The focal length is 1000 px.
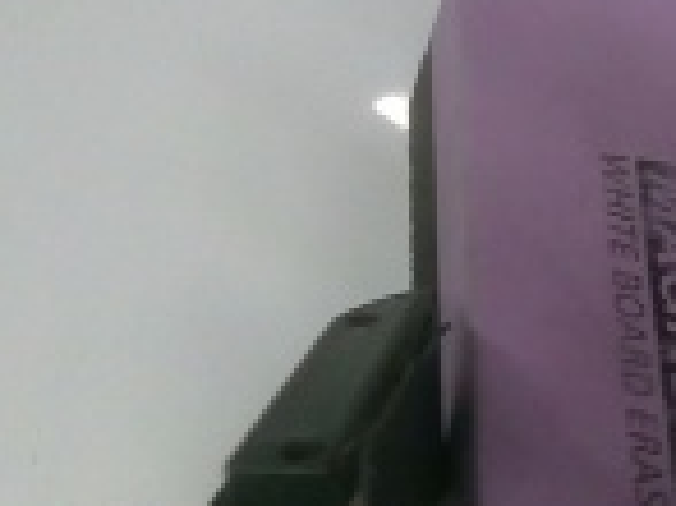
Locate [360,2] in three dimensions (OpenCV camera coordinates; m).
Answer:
(0.005, -0.045, 0.187)

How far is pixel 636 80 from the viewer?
0.118 m

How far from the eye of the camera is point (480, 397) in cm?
9.0

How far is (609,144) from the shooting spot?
0.360 ft

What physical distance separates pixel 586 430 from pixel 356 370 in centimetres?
2.2

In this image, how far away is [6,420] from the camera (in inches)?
6.66

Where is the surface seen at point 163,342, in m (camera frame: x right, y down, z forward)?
(-0.026, 0.014, 0.167)

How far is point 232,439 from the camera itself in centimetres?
15.6

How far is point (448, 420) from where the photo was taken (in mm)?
94

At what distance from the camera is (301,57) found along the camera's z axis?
0.607 feet

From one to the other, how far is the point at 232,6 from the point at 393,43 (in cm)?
3.2

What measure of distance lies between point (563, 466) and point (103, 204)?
11.5 cm

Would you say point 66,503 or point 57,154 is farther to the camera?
point 57,154

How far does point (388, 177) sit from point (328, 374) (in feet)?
0.288

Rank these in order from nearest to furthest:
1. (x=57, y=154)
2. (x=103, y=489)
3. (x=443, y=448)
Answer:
(x=443, y=448)
(x=103, y=489)
(x=57, y=154)

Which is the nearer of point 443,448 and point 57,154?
point 443,448

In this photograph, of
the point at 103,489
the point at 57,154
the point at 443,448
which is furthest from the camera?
the point at 57,154

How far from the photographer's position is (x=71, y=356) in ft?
0.561

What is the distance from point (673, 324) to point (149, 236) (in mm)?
105

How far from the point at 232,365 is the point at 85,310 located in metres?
0.028

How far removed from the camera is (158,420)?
161mm

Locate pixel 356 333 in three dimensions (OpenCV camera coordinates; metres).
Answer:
(0.002, 0.007, 0.092)
